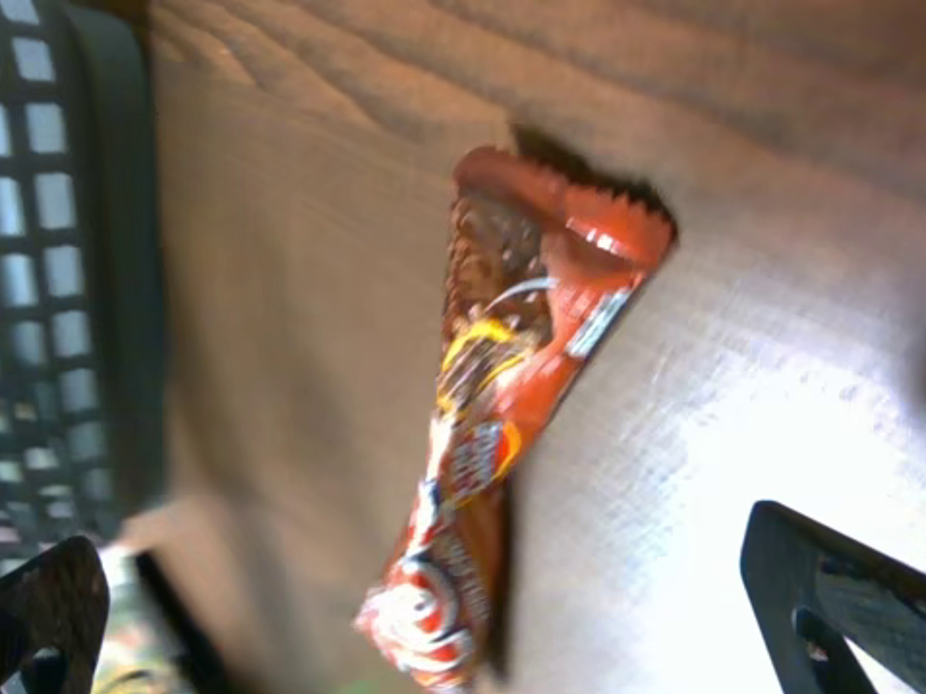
Question: How deep is the red chocolate snack packet relative to the fingertips, in the gripper's pointing direction?
Answer: 6 cm

Question: How far to the left or right of where the gripper is pointing is the red chocolate snack packet?
Answer: right: 3 cm

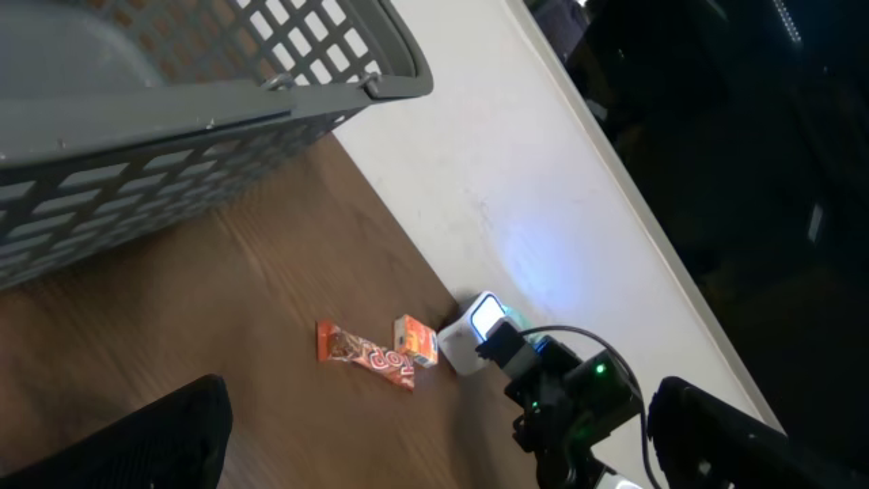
Question: How deep is the basket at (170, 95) relative to the fingertips, in the gripper's pointing direction?
Answer: 7 cm

Question: How far to the left or right of where the gripper is pointing is the basket?
Answer: left: 8 cm

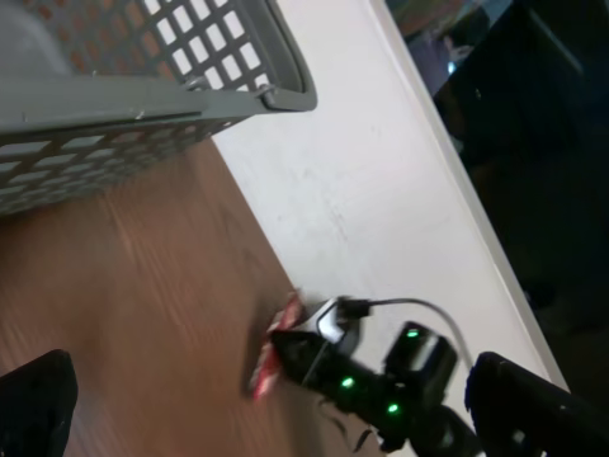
Question: How deep is the grey lattice basket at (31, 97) relative to the fingertips, in the gripper's pointing direction?
Answer: 4 cm

Question: How far to the left or right of where the gripper is pointing is the grey lattice basket?
Answer: left: 6 cm

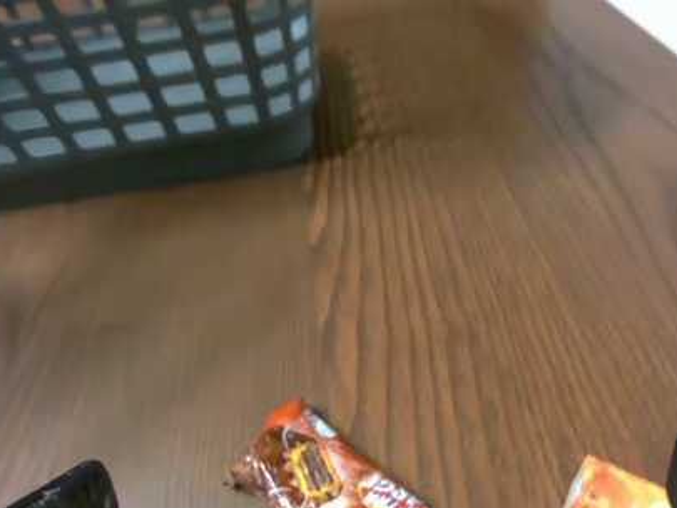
Question: How deep is the basket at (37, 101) relative to the fingertips, in the gripper's pointing direction?
Answer: 29 cm

Question: How far to the left or right of where the gripper is pointing is the basket?
Answer: left: 22 cm

